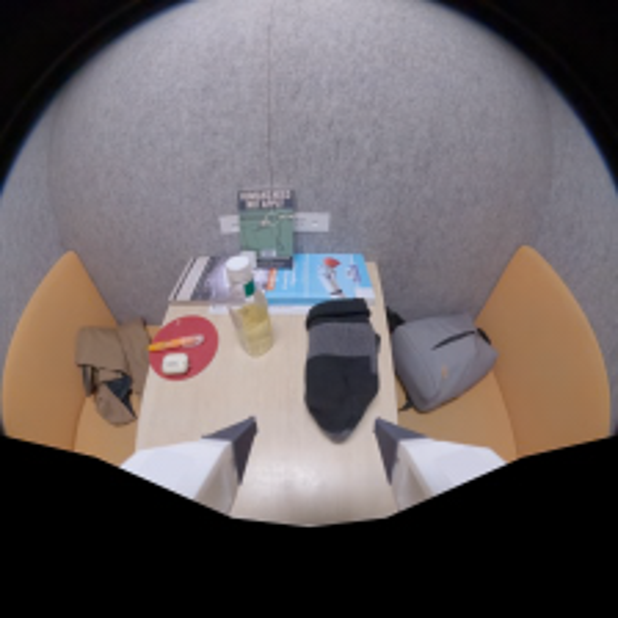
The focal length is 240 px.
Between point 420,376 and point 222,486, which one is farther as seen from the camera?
point 420,376

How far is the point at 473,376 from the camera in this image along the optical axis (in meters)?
0.612

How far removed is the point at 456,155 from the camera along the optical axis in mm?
428

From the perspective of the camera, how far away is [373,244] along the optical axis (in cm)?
64.2

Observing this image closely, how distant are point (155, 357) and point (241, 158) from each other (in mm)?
495

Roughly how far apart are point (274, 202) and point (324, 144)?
185 mm

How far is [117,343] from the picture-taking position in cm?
67.4

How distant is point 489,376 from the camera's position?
713 mm

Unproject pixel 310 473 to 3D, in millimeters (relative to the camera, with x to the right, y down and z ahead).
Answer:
(2, 250, 309)

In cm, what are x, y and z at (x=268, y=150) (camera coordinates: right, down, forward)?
(-9.2, -36.9, 46.0)

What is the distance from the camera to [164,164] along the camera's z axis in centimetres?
44.8

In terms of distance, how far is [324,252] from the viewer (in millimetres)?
667

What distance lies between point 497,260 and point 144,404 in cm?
110.6

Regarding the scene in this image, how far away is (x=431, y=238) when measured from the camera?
0.618m

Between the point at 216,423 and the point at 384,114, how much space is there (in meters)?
0.718

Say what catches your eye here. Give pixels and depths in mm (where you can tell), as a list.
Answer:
- grey bag [440,360]: 601 mm
- bottle [249,310]: 379 mm
- small upright sign [266,224]: 562 mm
- table [222,401]: 392 mm
- red disc [183,346]: 466 mm
- orange seat [544,337]

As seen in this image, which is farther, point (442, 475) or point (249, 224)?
point (249, 224)

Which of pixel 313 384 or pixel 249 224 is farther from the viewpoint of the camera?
pixel 249 224
